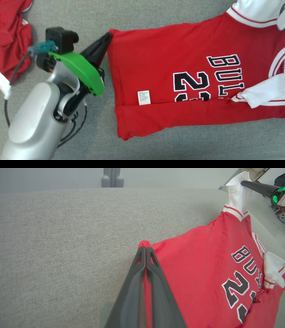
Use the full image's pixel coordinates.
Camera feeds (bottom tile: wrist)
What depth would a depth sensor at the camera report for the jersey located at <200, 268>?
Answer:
18.7 cm.
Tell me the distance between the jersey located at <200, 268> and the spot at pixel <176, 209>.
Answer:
16.1 cm.
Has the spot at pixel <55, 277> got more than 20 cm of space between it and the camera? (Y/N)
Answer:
N.
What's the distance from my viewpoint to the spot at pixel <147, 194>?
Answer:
28.6 cm.
